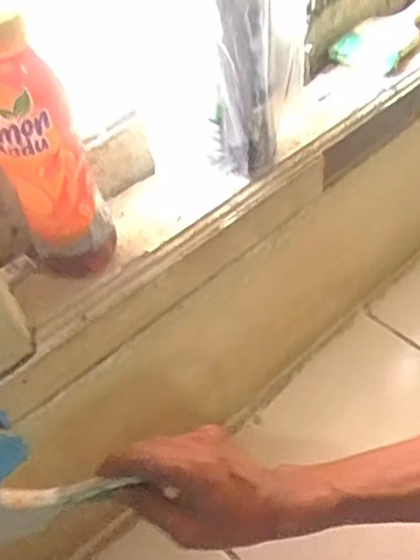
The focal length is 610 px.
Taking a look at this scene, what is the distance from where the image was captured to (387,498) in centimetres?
42.2

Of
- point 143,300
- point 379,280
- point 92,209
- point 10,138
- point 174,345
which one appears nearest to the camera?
point 10,138

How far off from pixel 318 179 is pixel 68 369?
0.896ft

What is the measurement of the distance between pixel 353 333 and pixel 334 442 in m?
0.134

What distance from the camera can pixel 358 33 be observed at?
61.8cm

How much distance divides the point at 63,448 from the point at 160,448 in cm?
11.4

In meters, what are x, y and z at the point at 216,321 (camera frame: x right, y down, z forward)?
(0.006, 0.039, 0.564)

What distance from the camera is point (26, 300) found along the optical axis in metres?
0.453

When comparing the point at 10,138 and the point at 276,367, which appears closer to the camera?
the point at 10,138

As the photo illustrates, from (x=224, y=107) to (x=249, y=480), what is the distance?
0.273m

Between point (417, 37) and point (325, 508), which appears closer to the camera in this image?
point (325, 508)

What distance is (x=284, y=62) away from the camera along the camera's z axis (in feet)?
1.481

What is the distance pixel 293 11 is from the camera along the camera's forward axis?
0.544 meters

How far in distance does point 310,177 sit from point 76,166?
0.225m

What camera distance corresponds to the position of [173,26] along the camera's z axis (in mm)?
476

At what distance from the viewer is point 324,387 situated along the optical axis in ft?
2.226

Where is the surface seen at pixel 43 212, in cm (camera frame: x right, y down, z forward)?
(-11.0, -4.4, 41.4)

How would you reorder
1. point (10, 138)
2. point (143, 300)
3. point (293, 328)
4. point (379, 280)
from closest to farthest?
point (10, 138)
point (143, 300)
point (293, 328)
point (379, 280)

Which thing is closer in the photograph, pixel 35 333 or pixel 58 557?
pixel 35 333

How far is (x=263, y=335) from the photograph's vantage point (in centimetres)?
64.4

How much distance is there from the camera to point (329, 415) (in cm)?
66.1

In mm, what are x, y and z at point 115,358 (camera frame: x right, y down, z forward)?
(-75, 62, 488)

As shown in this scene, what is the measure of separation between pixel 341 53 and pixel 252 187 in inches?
7.78
